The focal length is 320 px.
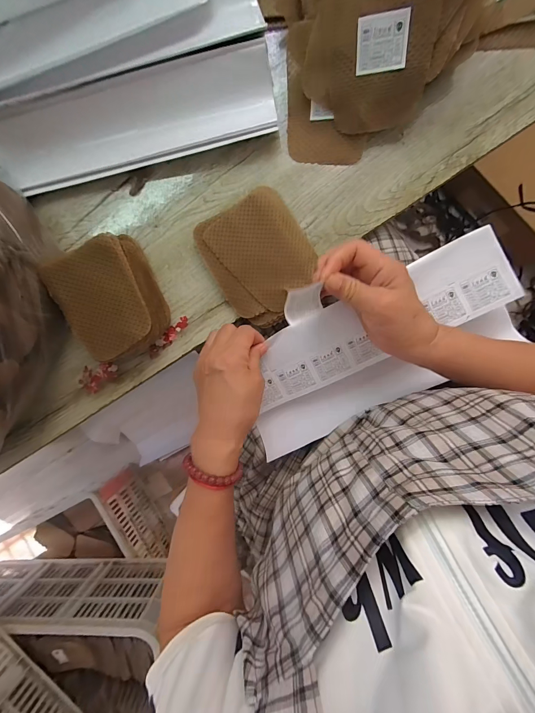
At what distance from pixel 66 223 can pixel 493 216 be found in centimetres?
88.1

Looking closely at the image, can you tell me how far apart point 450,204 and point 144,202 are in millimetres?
797

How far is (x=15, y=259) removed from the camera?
33.1cm

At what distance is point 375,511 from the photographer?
198 mm

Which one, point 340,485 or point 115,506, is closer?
point 340,485

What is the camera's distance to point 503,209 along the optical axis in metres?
0.74

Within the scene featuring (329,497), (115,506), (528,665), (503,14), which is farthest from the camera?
(115,506)

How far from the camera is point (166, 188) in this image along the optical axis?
38.4 cm

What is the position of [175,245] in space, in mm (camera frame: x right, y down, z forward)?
(-112, -135, 392)

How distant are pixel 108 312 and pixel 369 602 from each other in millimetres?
345

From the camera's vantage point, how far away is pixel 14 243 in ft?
1.09

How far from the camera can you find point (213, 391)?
0.31 metres

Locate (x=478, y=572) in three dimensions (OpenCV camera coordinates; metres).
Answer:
(0.110, 0.113, 0.168)

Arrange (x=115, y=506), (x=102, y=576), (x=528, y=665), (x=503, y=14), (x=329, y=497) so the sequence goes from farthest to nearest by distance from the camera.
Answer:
(x=115, y=506) → (x=102, y=576) → (x=503, y=14) → (x=329, y=497) → (x=528, y=665)

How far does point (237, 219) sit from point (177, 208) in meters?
0.08

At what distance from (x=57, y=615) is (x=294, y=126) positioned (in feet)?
3.22

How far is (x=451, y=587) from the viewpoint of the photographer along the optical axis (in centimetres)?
16.9

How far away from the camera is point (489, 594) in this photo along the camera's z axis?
0.16m

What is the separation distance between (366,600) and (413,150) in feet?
1.37

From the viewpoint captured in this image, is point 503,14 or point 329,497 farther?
point 503,14

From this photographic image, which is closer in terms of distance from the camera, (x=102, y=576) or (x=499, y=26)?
(x=499, y=26)

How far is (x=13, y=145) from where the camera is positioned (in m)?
0.37

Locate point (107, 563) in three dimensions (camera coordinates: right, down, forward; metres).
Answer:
(-0.408, 0.528, 0.822)
